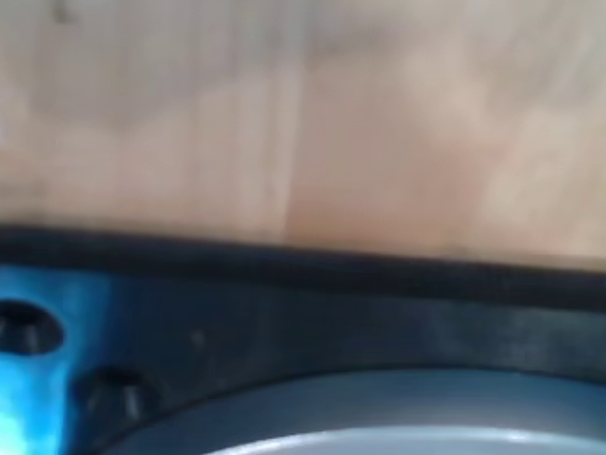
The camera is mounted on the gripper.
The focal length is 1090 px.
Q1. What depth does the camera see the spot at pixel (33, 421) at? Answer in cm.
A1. approx. 15 cm

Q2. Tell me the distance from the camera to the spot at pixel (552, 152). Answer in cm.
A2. approx. 12 cm

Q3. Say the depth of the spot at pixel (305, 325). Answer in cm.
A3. approx. 13 cm

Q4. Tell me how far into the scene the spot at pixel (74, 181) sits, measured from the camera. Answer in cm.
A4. approx. 13 cm

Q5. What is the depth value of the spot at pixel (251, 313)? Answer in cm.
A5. approx. 13 cm

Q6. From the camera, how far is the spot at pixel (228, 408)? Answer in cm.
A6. approx. 14 cm

